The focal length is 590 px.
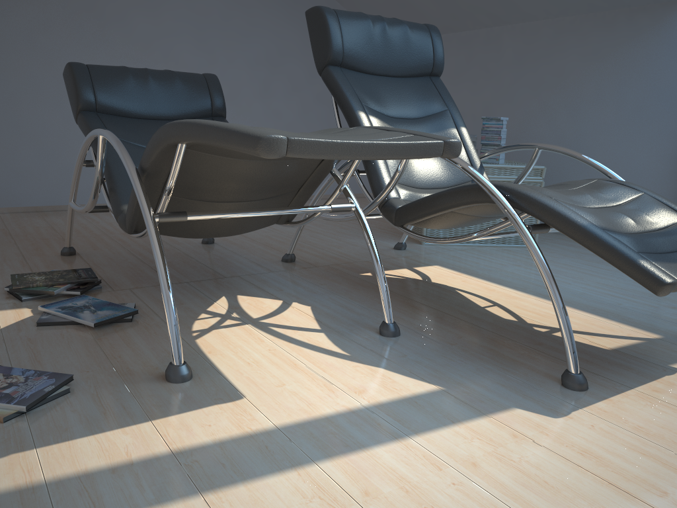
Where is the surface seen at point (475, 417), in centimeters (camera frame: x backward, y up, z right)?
(-150, -42, 35)

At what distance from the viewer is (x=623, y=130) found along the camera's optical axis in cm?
380

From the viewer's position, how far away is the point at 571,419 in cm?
151

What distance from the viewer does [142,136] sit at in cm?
267

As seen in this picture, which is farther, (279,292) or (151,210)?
(279,292)

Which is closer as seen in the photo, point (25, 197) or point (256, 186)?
point (256, 186)

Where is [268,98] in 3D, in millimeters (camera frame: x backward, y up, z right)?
(-5159, 1364, -614)

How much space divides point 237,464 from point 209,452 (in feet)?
0.26

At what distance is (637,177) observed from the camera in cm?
374

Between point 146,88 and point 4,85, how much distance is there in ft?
6.11

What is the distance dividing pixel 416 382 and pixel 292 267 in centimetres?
139

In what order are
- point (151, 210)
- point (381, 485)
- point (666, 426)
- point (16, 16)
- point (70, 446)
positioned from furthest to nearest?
point (16, 16) → point (151, 210) → point (666, 426) → point (70, 446) → point (381, 485)

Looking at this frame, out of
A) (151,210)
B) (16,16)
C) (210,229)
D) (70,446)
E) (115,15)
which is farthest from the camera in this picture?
(115,15)

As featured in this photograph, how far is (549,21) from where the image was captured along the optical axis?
164 inches

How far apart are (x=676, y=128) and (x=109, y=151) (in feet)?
10.5

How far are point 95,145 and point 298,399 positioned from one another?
5.12ft

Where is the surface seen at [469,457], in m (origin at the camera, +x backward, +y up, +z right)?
(-1.32, -0.46, 0.29)

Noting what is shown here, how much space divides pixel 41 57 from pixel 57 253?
186 cm

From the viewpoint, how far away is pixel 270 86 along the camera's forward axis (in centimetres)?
514

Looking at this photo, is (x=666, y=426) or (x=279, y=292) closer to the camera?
(x=666, y=426)

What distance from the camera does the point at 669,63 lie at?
3.52 metres

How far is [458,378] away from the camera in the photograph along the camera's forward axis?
1729 mm

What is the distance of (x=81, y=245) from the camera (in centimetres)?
327
